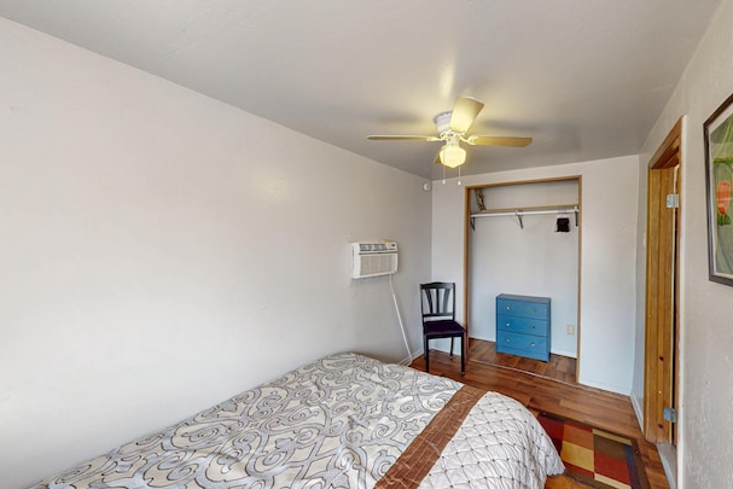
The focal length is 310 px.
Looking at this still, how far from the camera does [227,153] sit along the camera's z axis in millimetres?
1823

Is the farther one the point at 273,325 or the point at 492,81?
the point at 273,325

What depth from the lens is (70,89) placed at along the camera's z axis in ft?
4.19

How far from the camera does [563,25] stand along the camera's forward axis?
1099mm

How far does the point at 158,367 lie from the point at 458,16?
6.65ft

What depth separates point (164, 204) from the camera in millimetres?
1559

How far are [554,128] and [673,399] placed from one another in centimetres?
199

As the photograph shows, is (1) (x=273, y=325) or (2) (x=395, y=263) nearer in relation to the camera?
(1) (x=273, y=325)

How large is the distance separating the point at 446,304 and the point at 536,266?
1332 millimetres

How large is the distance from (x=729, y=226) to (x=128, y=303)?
2314 mm

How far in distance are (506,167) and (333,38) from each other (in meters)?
2.61

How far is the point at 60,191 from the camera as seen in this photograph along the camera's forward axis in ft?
4.13

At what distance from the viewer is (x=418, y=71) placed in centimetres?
142

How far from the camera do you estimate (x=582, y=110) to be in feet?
6.01

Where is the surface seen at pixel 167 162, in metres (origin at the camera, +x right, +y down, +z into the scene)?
(-1.01, -0.42, 1.57)

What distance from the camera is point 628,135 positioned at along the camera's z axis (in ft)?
7.43

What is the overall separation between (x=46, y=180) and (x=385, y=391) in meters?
1.88

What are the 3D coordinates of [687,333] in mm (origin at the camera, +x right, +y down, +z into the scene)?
(1488, 412, 1394)

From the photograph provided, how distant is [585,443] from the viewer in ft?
7.18

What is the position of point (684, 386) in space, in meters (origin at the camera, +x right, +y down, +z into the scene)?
(1.52, 0.68, 1.44)

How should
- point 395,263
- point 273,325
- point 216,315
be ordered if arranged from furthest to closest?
point 395,263, point 273,325, point 216,315

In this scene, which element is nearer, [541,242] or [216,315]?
[216,315]

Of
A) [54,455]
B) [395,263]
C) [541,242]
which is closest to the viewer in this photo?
[54,455]
